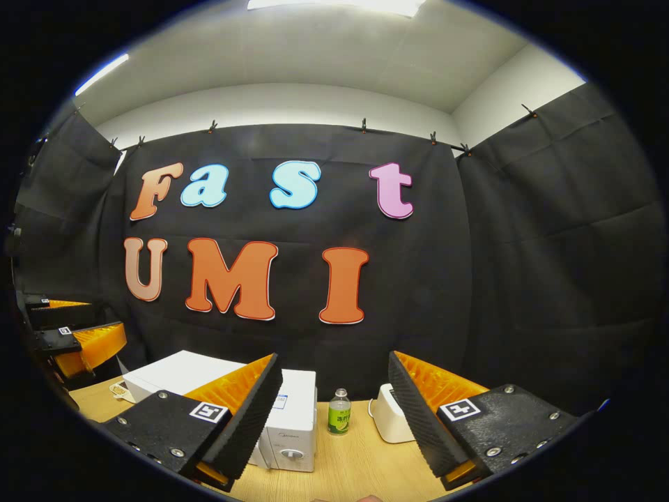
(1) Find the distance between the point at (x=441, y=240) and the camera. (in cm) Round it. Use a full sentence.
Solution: The range from the camera to the point at (x=441, y=240) is 79 cm.
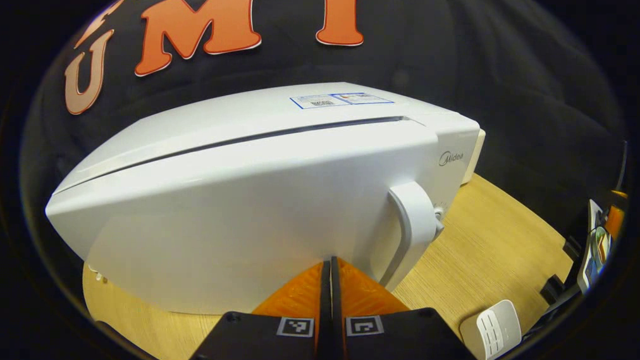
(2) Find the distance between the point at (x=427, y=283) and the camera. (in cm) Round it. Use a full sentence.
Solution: The range from the camera to the point at (x=427, y=283) is 22 cm.
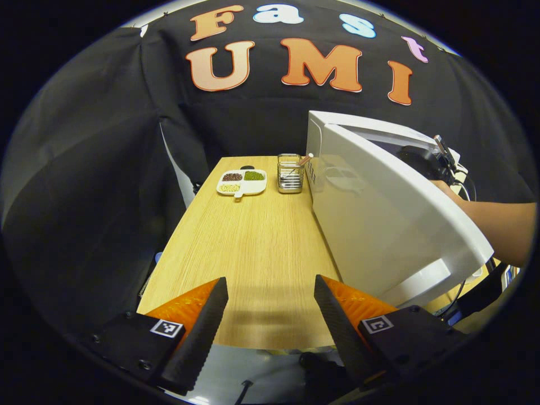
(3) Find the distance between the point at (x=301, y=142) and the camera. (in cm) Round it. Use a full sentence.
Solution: The range from the camera to the point at (x=301, y=142) is 78 cm.
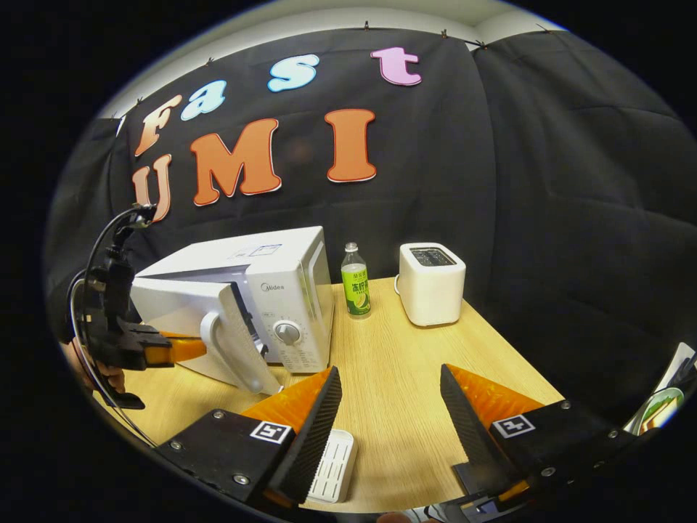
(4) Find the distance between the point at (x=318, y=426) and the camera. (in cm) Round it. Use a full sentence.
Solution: The range from the camera to the point at (x=318, y=426) is 8 cm.
